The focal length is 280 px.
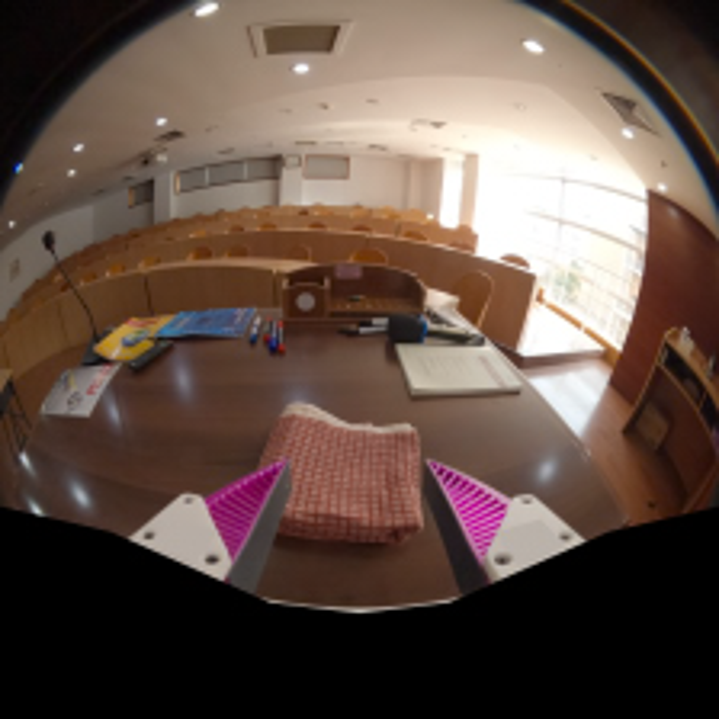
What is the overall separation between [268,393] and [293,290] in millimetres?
338

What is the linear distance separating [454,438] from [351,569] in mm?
261

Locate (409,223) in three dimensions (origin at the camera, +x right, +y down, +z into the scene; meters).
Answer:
(0.726, -1.993, 3.761)

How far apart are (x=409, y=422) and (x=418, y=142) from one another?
5446mm

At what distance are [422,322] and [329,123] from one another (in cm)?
403.5

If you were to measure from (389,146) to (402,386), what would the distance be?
19.436ft

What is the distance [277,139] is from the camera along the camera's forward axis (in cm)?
367.9

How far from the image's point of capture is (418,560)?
0.807ft

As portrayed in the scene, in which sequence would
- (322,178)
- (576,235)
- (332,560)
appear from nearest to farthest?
(332,560) < (576,235) < (322,178)

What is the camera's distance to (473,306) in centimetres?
213.5

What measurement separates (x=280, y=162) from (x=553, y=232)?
627.9 cm

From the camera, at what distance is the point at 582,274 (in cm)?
324.5

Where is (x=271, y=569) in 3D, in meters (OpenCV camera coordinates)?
(-0.095, 0.227, 0.224)

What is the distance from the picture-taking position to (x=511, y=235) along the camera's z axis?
459.9 cm

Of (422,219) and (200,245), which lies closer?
(200,245)

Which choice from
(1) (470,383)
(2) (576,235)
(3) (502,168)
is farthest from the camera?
(3) (502,168)

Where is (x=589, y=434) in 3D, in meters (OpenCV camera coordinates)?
(1.914, 0.639, 1.672)

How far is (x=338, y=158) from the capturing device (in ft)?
18.820

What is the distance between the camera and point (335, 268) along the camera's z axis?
800 millimetres

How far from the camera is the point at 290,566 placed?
0.232 metres

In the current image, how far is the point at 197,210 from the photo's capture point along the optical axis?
5.570 metres

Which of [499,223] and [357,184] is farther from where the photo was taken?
[357,184]

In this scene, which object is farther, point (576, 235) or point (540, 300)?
point (540, 300)
